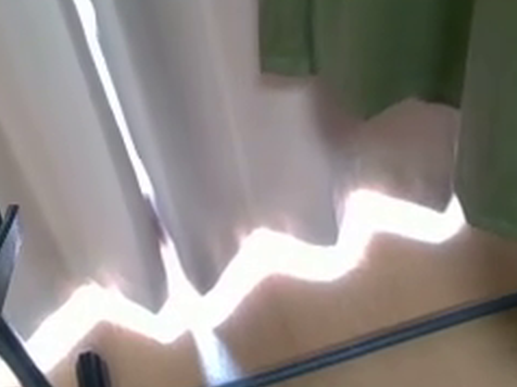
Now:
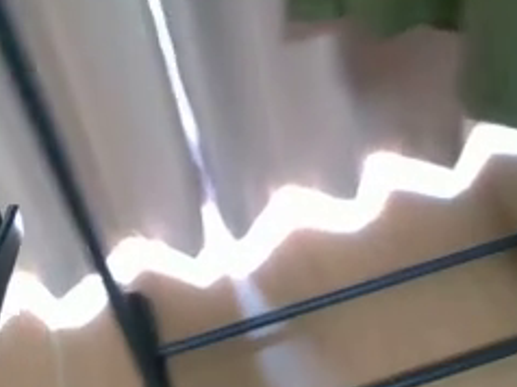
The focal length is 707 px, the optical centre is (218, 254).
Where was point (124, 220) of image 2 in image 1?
[77, 268]
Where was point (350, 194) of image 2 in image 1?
[330, 241]
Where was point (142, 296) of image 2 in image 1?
[96, 355]
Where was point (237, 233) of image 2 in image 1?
[202, 287]
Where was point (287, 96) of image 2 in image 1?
[258, 140]
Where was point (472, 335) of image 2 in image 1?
out of view
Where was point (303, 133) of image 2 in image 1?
[276, 178]
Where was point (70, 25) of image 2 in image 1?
out of view
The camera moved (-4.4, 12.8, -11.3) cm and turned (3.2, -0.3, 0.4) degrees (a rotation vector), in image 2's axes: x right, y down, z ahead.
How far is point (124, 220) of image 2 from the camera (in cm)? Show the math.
Same point in image 1: (77, 268)
Lens distortion: small
Without the rotation = (77, 268) rotated by (-3.2, 0.3, -0.4) degrees = (81, 309)
Disparity in y = 309 − 220 = 89 px
Pixels from centre = 309 − 254 = 55 px
Depth = (focal length × move down − pixels from centre × move ahead) ÷ disparity = (707 × 12.8 − 55 × (-11.3)) ÷ 89 = (9049.6 − (-621.5)) ÷ 89 = 9671.1 ÷ 89 = 108.7 cm
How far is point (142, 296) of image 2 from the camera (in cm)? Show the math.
Same point in image 1: (96, 355)
Lens distortion: small
Without the rotation = (96, 355) rotated by (-3.2, 0.3, -0.4) degrees = (100, 396)
Disparity in y = 396 − 296 = 100 px
Pixels from centre = 396 − 254 = 142 px
Depth = (focal length × move down − pixels from centre × move ahead) ÷ disparity = (707 × 12.8 − 142 × (-11.3)) ÷ 100 = (9049.6 − (-1604.6)) ÷ 100 = 10654.2 ÷ 100 = 106.5 cm
